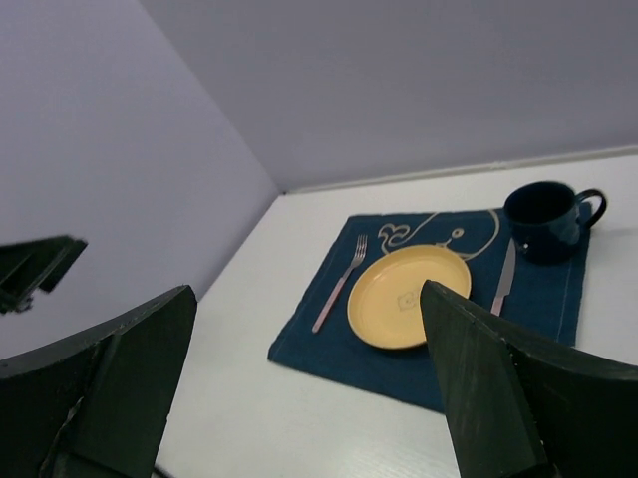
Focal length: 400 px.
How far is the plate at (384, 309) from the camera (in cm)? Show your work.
Actual size ≈ 19.8 cm
Edges: (363, 340), (448, 249)
Size in pixels = √((448 - 363)² + (340 - 249)²) = 125 px
Distance from the camera = focal length × actual size / size in pixels = 400 × 19.8 / 125 = 63.4 cm
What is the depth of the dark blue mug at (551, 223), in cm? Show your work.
Actual size ≈ 11.1 cm
Edges: (545, 263), (559, 183)
Size in pixels = √((559 - 545)² + (263 - 183)²) = 81 px
Distance from the camera = focal length × actual size / size in pixels = 400 × 11.1 / 81 = 54.8 cm
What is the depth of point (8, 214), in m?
0.699
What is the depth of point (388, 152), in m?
0.887
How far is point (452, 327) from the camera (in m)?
0.116
